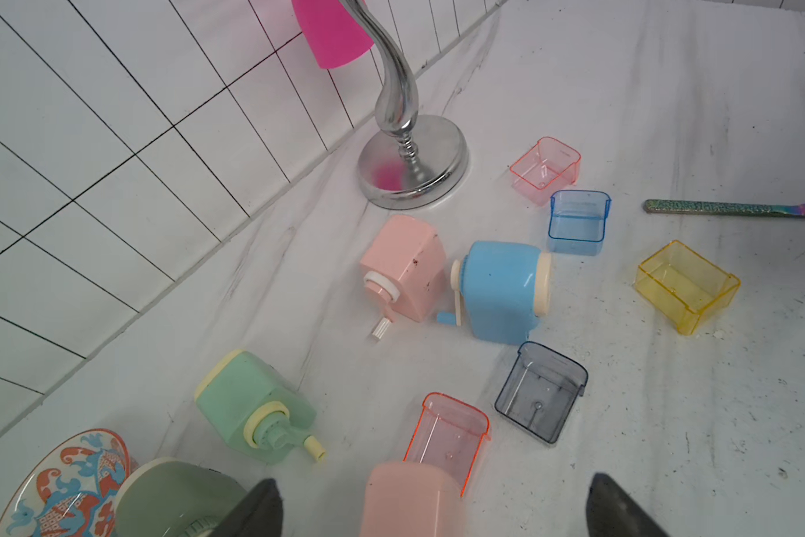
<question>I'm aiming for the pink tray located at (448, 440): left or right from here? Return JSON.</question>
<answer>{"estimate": "right"}</answer>
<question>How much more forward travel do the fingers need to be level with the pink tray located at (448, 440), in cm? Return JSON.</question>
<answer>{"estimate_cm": 16.5}</answer>
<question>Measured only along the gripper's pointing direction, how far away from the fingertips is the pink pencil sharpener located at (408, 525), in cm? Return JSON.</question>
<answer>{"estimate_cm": 7.7}</answer>
